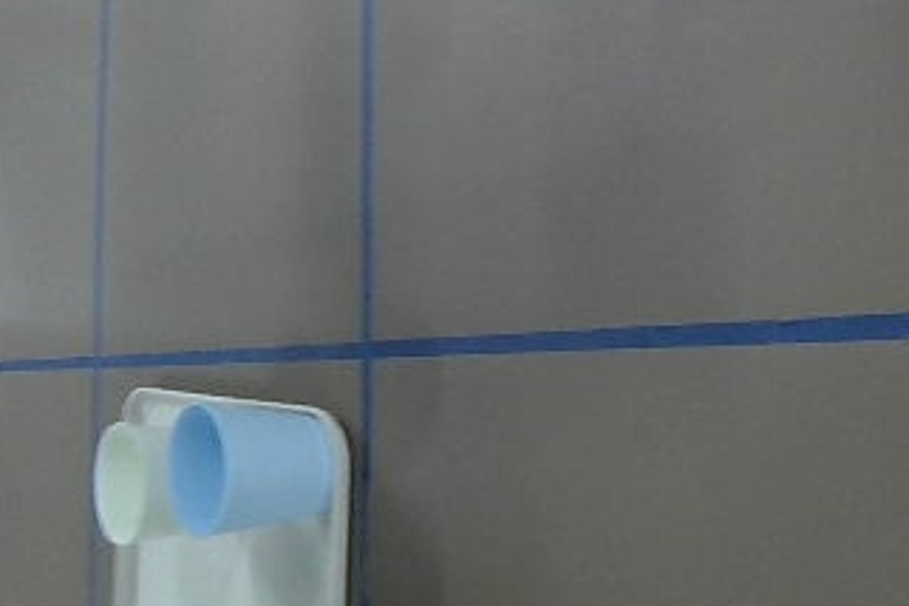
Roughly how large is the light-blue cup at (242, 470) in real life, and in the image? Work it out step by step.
True size ≈ 9.6 cm
Endpoints: (171, 470), (332, 470)
Size in the image = 332 - 171 = 161 px
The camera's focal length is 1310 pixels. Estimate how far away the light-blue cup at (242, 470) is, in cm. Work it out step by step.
Depth = focal length * true size / size in the image = 1310 * 9.6 / 161 = 78.1 cm
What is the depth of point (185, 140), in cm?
97.5
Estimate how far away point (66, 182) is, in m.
1.156
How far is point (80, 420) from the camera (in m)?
1.103
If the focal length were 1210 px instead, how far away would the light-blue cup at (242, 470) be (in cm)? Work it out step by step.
Depth = focal length * true size / size in the image = 1210 * 9.6 / 161 = 72.1 cm
